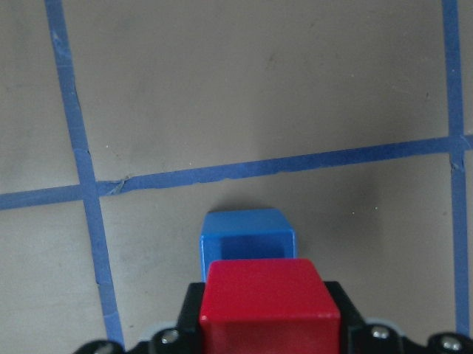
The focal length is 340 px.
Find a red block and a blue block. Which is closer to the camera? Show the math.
Red block: at (270, 299), depth ≈ 12.5 cm
Blue block: at (247, 231), depth ≈ 17.7 cm
Comparison: 12.5 < 17.7
Closer: red block
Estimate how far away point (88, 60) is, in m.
0.21
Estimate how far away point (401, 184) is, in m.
0.22
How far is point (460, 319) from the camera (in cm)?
23.8
